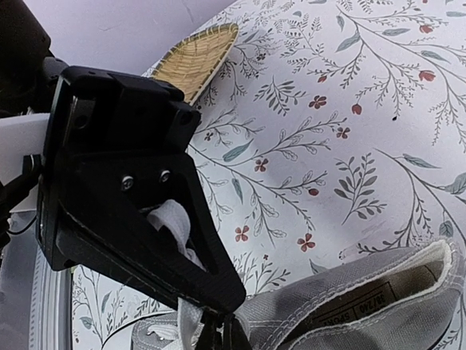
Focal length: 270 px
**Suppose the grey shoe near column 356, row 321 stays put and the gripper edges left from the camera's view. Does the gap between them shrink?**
No

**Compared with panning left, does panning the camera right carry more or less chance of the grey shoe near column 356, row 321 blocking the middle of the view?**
More

